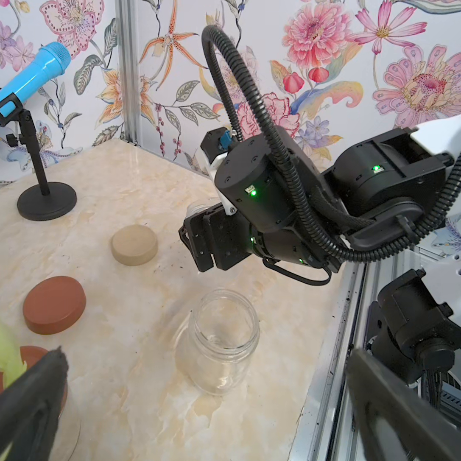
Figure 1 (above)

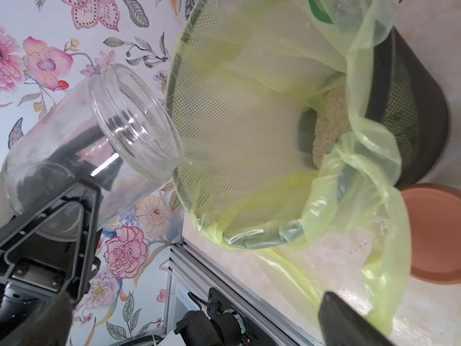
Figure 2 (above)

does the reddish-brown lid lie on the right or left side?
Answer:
right
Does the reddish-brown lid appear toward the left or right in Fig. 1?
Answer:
left
